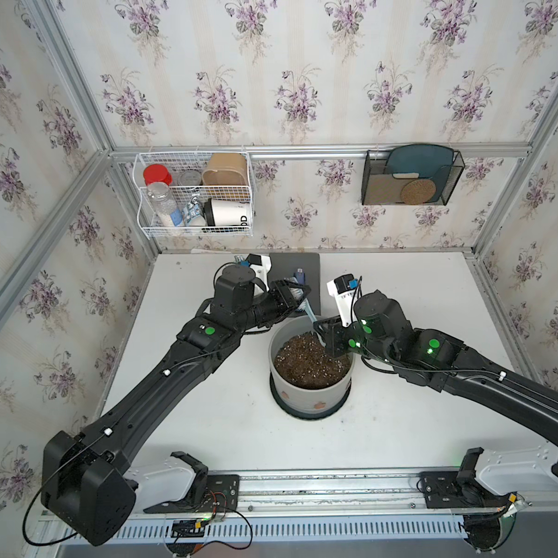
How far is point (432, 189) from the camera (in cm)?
98.2
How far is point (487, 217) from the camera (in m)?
1.17
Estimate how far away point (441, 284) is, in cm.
113.0
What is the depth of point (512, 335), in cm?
106.3
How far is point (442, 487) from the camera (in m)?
0.75
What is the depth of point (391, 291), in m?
1.12
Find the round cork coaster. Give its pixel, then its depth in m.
(415, 191), 0.987 m
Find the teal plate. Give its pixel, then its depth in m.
(435, 166), 0.953 m
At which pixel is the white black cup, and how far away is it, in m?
(218, 212), 0.950 m
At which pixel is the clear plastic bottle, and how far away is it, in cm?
(162, 205), 92.5 cm
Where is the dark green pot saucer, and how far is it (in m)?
(308, 415), 0.834 m
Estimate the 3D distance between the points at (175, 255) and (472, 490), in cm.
111.5
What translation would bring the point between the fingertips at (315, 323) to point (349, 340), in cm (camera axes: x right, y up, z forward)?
5.8, -1.6, -10.6
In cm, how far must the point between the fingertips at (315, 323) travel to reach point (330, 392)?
15.3
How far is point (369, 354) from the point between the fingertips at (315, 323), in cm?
16.5
